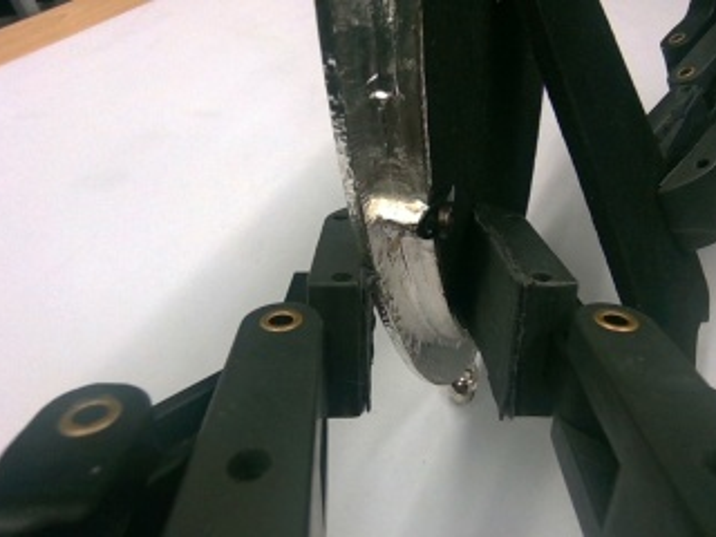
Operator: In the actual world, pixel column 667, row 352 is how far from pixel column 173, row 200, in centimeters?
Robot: Approx. 20.6 centimeters.
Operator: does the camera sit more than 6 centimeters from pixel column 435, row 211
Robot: Yes.
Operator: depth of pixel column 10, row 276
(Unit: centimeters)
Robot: Approx. 19.5 centimeters.
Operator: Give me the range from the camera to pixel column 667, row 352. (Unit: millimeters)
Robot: Approx. 67 millimeters.
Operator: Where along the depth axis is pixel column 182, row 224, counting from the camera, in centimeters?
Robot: Approx. 21.3 centimeters.
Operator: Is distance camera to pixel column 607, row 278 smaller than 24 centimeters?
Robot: Yes.
